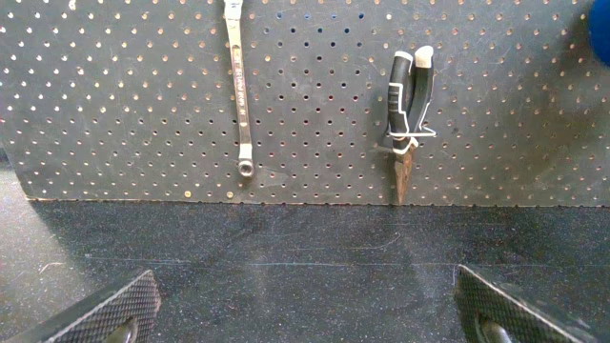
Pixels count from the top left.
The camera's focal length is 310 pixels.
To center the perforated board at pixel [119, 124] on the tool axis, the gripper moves 21.6cm to the left and 3.1cm down.
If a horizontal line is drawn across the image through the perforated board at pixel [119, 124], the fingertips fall below it.
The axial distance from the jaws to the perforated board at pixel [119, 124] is 24.7cm.
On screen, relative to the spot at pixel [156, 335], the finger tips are higher.
